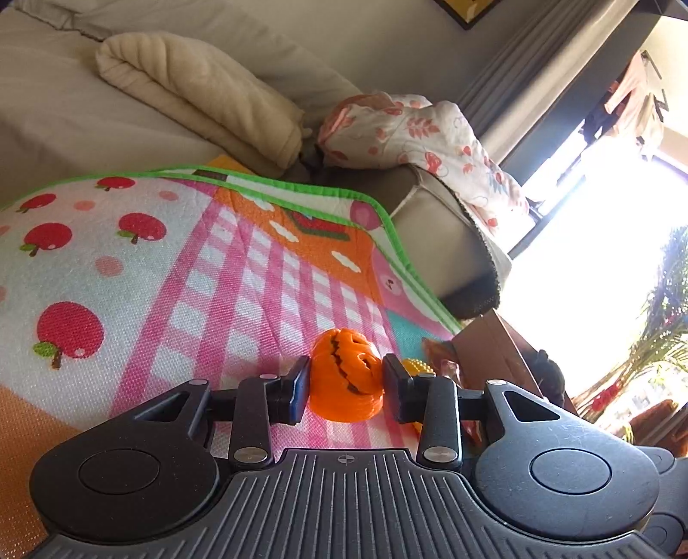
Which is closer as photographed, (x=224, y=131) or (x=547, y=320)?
(x=224, y=131)

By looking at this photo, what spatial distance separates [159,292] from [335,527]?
0.134m

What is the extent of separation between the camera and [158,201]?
183mm

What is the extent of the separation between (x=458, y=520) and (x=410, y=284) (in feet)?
1.249

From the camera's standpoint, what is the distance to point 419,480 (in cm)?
5.3

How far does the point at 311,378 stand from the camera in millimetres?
129

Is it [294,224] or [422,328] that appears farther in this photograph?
[422,328]

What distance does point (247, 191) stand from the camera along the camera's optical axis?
282 millimetres

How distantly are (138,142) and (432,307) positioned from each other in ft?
1.524

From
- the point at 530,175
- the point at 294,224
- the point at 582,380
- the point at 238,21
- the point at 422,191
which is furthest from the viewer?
the point at 582,380

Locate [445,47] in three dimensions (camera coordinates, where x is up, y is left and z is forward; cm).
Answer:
(90.8, -38.6, 94.9)

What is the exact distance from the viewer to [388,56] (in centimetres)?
96.1

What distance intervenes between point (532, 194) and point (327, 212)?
292.5 cm

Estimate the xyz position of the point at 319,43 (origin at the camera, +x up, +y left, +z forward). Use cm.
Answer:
(84.3, 9.1, 89.7)

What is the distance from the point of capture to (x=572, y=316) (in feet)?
6.638

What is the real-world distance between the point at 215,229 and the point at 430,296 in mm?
330

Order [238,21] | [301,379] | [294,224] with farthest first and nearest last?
[238,21]
[294,224]
[301,379]

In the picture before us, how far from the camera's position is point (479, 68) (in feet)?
3.265

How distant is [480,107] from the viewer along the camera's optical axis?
0.766 m

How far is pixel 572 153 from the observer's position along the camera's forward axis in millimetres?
2159

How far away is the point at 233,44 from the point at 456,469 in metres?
0.996

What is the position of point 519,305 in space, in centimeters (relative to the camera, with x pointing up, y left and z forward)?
(-18.1, -147.6, 244.2)
